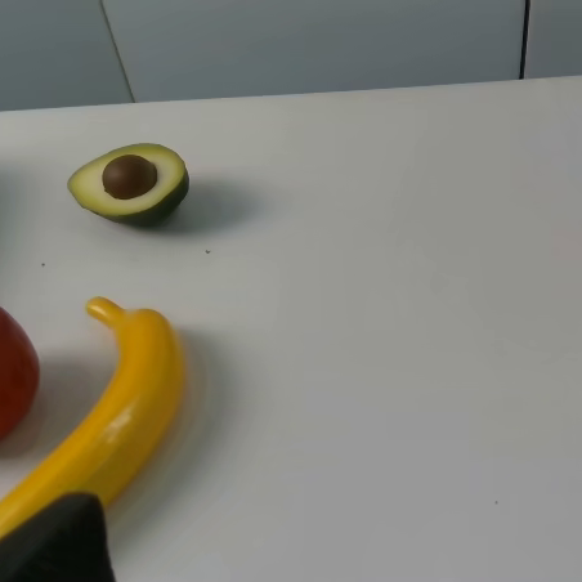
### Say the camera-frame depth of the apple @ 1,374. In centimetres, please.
41.3 centimetres

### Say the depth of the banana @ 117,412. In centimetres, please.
41.2 centimetres

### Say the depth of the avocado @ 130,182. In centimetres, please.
52.5 centimetres

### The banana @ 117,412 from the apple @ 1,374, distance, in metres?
0.064 metres

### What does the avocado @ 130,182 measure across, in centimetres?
8.1 centimetres

